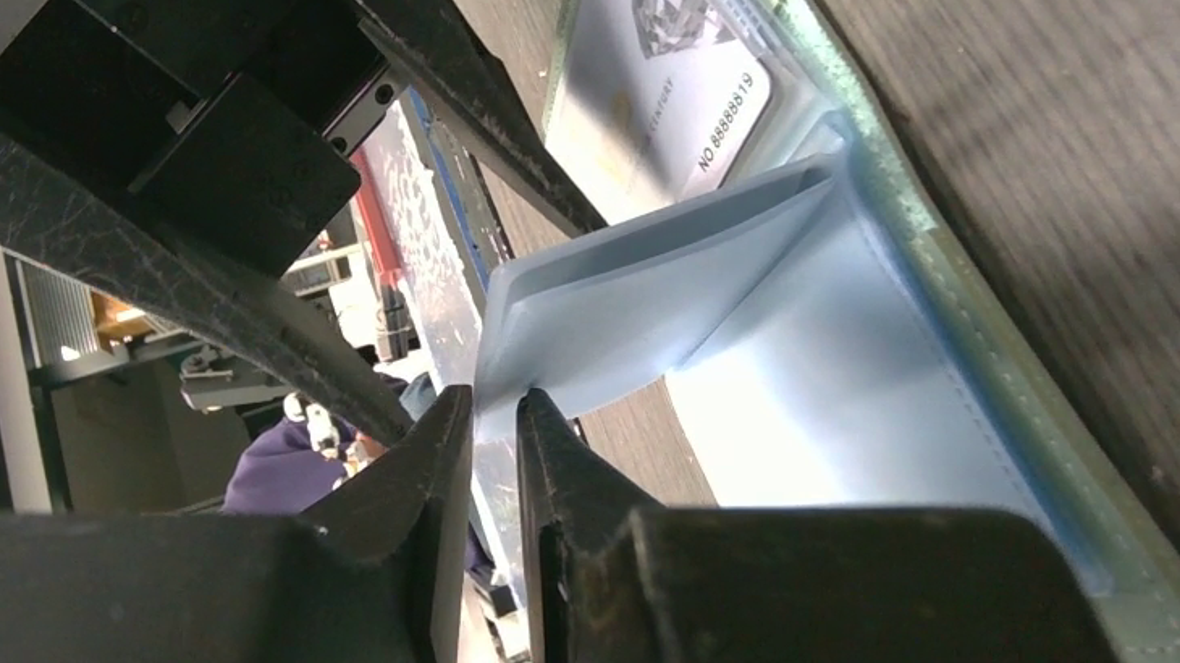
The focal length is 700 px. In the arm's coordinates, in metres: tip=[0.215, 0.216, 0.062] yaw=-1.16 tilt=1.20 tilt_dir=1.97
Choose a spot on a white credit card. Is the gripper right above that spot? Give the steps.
White credit card: pixel (663, 84)
Spot straight below the gripper: (612, 363)
Error right in the image ≈ -0.026 m, ignoring height (the point only appears right of the landing spot because of the viewpoint)
Error up in the image ≈ 0.051 m
Image right, in the arm's axes = (cos(yaw), sin(yaw)) = (cos(-1.16), sin(-1.16)) = (0.399, -0.917)
Image up, in the arm's axes = (-sin(yaw), cos(yaw)) = (0.917, 0.399)
Move = error right × image right + error up × image up = -0.026 × (0.399, -0.917) + 0.051 × (0.917, 0.399) = (0.036, 0.044) m
Goal = tip + move = (0.215, 0.216) + (0.036, 0.044) = (0.251, 0.260) m
Distance to move = √(0.036² + 0.044²) = 0.057 m
Lined up (within 0.02 m)? 0.057 ≥ 0.02, so no
